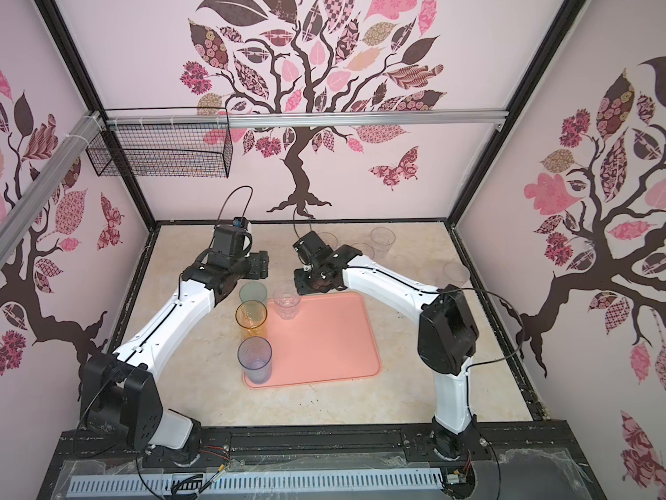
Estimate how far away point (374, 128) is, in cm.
100.0
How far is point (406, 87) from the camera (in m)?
0.90
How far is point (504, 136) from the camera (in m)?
0.97
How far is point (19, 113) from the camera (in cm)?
66.1
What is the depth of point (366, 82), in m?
0.89
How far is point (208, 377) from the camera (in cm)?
86.7
